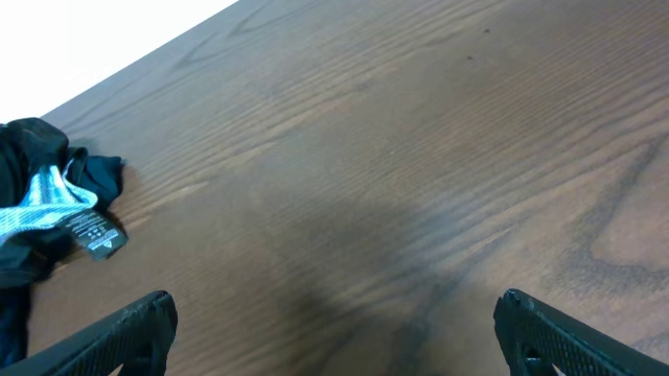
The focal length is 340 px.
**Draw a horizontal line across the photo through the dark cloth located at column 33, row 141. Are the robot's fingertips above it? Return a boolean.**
false

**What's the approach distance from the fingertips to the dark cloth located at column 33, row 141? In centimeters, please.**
23.9 centimeters

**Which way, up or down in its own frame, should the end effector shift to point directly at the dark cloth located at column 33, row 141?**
down

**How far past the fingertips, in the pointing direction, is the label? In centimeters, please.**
17.1 centimeters

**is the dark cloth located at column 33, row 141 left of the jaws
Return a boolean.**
true

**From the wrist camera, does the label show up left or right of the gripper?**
left

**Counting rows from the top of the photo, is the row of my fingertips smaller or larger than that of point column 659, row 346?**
smaller

